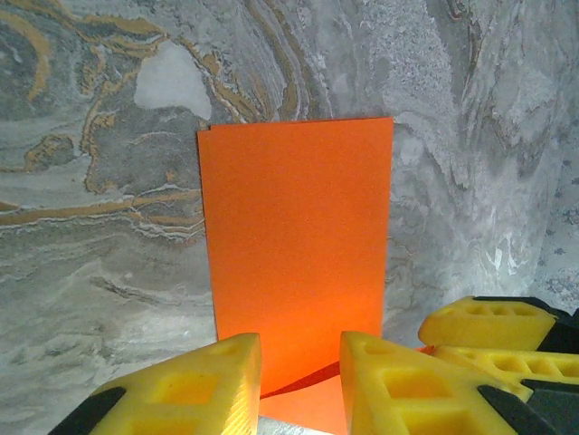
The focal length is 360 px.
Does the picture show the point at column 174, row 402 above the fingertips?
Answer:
No.
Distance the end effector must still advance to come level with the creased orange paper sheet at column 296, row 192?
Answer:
5.4 centimetres.
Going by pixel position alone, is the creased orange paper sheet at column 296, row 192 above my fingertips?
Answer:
Yes.
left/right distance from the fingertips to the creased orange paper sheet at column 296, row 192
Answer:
Left 0.1 centimetres.
